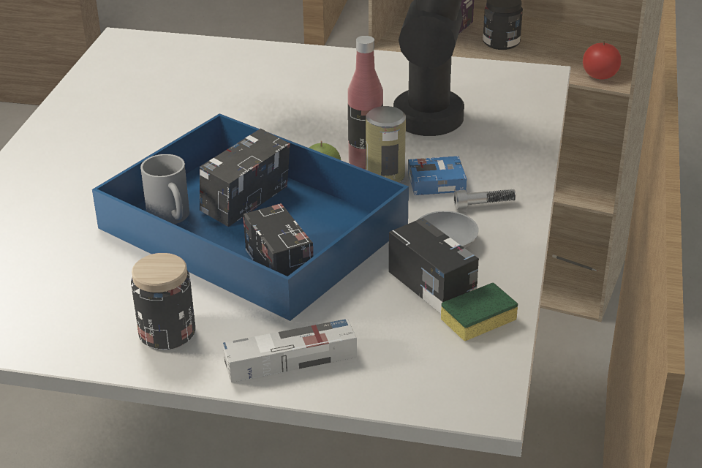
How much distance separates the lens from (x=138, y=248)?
1.889 metres

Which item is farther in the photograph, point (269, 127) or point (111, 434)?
point (111, 434)

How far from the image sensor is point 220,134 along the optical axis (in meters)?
2.101

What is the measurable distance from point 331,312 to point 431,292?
148 mm

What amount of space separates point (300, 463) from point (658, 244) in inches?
44.32

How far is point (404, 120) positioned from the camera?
197.5 centimetres

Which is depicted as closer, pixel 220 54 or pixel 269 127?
pixel 269 127

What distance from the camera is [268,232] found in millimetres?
1793

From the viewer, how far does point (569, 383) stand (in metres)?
2.803

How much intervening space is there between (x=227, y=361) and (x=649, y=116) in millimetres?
1088

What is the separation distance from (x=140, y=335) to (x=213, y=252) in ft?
0.558

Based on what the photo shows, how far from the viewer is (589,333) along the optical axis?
2952mm

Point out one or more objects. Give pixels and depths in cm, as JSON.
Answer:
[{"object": "bottle", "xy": [362, 99], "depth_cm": 199.6}, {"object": "can", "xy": [386, 142], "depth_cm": 197.5}]

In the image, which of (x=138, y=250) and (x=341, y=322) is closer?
(x=341, y=322)

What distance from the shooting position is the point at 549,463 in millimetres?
2594

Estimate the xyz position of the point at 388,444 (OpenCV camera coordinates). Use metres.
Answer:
(0.083, 0.464, 2.648)

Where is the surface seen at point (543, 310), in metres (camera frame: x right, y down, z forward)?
(0.486, 0.193, 3.027)

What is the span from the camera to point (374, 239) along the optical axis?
6.097 ft
